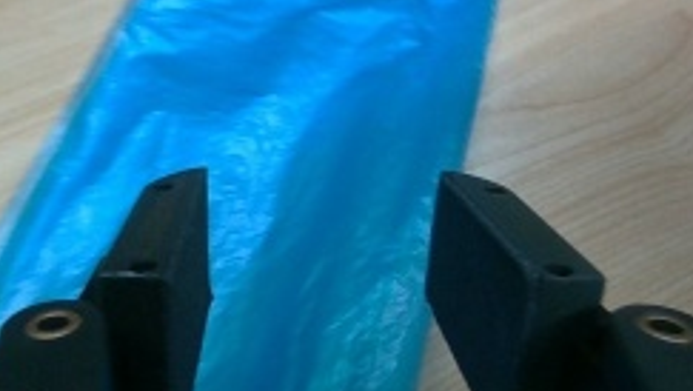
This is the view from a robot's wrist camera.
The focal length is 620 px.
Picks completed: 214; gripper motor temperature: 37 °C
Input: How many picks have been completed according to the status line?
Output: 214 picks
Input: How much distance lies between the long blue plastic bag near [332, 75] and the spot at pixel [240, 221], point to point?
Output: Straight line: 0.060 m.
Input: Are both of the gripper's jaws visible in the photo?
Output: Yes, both are visible.
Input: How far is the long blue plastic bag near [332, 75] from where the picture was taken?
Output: Close to 0.197 m.
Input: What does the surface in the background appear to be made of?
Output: It appears to be made of light-coloured wood or a wood-effect laminate.
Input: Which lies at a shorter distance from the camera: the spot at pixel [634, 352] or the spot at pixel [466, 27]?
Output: Pretty sure it's the spot at pixel [634, 352].
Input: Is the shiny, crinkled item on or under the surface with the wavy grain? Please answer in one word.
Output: On
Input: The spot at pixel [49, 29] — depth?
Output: 0.188 m.
